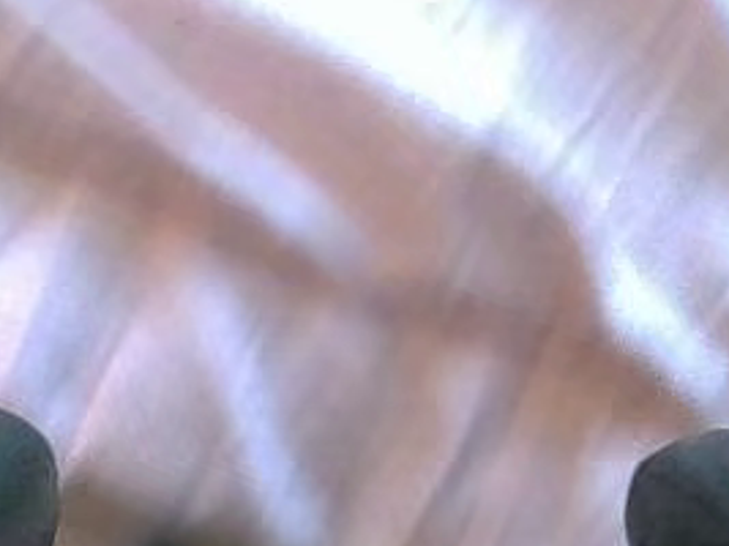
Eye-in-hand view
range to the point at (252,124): 7in.
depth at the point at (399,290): 8in.
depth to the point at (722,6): 9in.
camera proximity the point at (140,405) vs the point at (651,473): The point at (651,473).
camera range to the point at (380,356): 7in.
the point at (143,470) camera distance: 7in.
